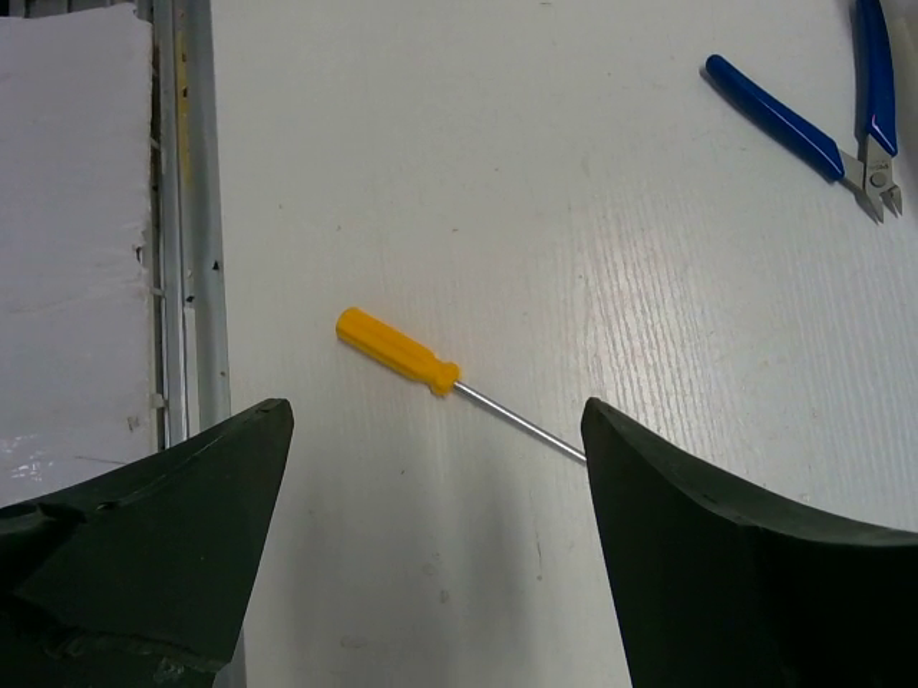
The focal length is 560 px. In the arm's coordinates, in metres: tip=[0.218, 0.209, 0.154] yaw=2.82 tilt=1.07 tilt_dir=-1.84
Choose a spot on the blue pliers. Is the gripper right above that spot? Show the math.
Blue pliers: at (868, 175)
Going straight down, the gripper lands at: (473, 435)
Gap right in the picture: about 0.200 m
Gap up in the picture: about 0.129 m
Picture right, in the arm's axes = (cos(yaw), sin(yaw)) = (cos(2.82), sin(2.82)) = (-0.949, 0.316)
Picture up, in the arm's axes = (-sin(yaw), cos(yaw)) = (-0.316, -0.949)
Move = gap right * picture right + gap up * picture up = 0.200 * (-0.949, 0.316) + 0.129 * (-0.316, -0.949) = (-0.231, -0.059) m
Goal = tip + move = (0.218, 0.209) + (-0.231, -0.059) = (-0.013, 0.150) m
Distance to move = sqrt((-0.231)^2 + (-0.059)^2) = 0.238 m
Lined up (within 0.02 m)? 0.238 >= 0.02, so no
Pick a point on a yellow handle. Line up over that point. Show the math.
Yellow handle: at (377, 340)
Going straight down, the gripper lands at: (473, 435)
Gap right in the picture: about -0.047 m
Gap up in the picture: about 0.047 m
Picture right, in the arm's axes = (cos(yaw), sin(yaw)) = (cos(2.82), sin(2.82)) = (-0.949, 0.316)
Picture up, in the arm's axes = (-sin(yaw), cos(yaw)) = (-0.316, -0.949)
Move = gap right * picture right + gap up * picture up = -0.047 * (-0.949, 0.316) + 0.047 * (-0.316, -0.949) = (0.030, -0.059) m
Goal = tip + move = (0.218, 0.209) + (0.030, -0.059) = (0.248, 0.150) m
Distance to move = sqrt(0.030^2 + (-0.059)^2) = 0.066 m
Lined up before the move (within 0.02 m)? 0.066 >= 0.02, so no
